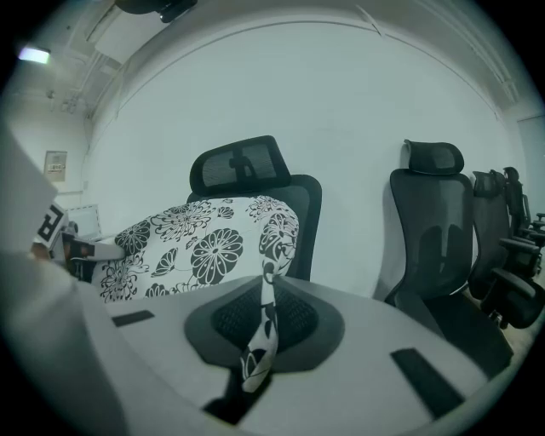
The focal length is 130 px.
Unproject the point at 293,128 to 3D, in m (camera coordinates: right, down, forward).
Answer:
(0.048, -0.195, 0.256)

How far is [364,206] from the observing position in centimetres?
20.8

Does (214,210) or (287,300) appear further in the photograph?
(214,210)

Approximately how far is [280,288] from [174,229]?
0.221 metres

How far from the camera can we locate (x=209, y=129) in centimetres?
30.6

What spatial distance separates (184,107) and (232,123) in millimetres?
231

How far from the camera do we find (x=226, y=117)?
0.958 feet

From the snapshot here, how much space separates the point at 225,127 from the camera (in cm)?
29.5

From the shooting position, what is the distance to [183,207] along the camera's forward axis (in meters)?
0.232

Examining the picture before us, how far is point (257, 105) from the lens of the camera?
271 mm

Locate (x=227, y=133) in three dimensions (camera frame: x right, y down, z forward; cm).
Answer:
(-11.5, -21.3, 29.4)

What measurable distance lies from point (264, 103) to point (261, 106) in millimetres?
11

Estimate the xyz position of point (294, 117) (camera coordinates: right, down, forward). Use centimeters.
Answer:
(5.2, -22.4, 25.5)

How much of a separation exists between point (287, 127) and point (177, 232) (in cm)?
31.3

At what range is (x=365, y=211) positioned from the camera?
0.206m

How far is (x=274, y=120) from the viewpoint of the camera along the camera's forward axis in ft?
0.873

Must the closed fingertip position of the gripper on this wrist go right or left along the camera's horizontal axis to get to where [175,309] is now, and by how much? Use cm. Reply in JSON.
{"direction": "left", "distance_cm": 4.4}

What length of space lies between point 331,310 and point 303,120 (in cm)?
33.2

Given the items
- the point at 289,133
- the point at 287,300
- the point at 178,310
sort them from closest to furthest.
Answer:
the point at 178,310, the point at 287,300, the point at 289,133

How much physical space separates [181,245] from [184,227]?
0.040 m

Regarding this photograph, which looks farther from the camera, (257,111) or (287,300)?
(257,111)

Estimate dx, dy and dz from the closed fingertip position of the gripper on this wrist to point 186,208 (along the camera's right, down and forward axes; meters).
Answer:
(-0.165, -0.066, 0.124)

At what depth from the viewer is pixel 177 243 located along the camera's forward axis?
0.180 m

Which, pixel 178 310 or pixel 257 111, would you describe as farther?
pixel 257 111

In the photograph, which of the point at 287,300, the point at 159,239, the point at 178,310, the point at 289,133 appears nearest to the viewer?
the point at 178,310

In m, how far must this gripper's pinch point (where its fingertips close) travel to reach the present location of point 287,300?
0.034

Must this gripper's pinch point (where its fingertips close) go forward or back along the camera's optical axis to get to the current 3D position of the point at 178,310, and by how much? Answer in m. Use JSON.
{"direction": "back", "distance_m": 0.057}
